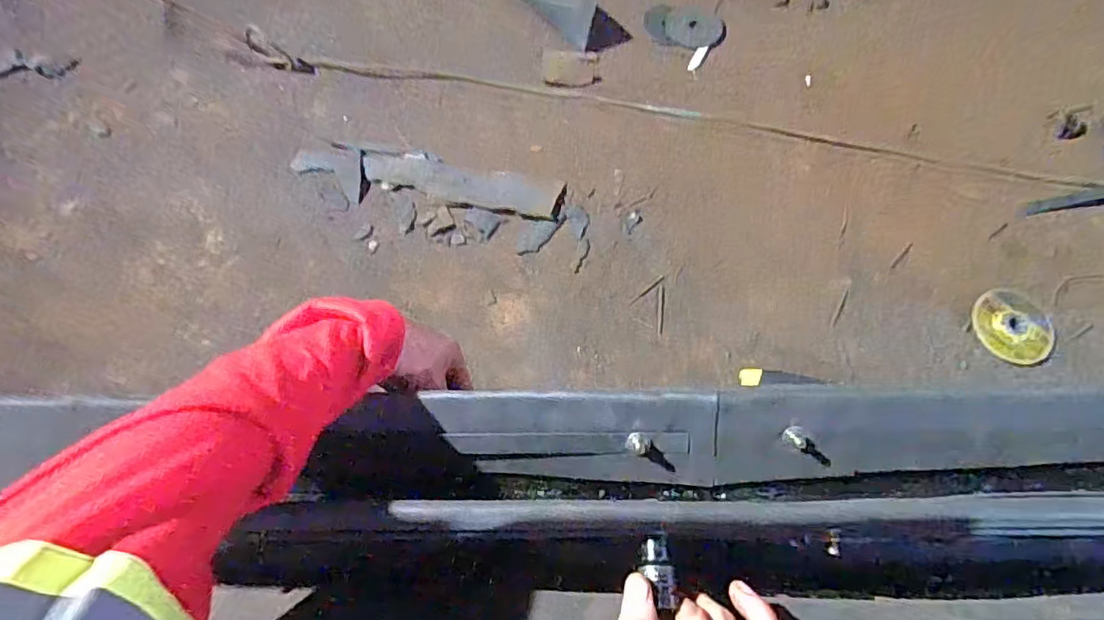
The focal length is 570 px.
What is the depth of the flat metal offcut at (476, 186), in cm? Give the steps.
Edges: (364, 169), (558, 201)
Physical span ≈ 26.9 cm
Apparent span = √((558 − 364)² + (201 − 169)²) = 197 px
Depth = focal length × physical span ÷ apparent span = 570 × 26.9 ÷ 197 = 77.8 cm
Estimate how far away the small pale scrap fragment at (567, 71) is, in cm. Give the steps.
Edges: (541, 67), (598, 71)
Physical span ≈ 8.4 cm
Apparent span = √((598 − 541)² + (71 − 67)²) = 57 px
Depth = focal length × physical span ÷ apparent span = 570 × 8.4 ÷ 57 = 84.0 cm
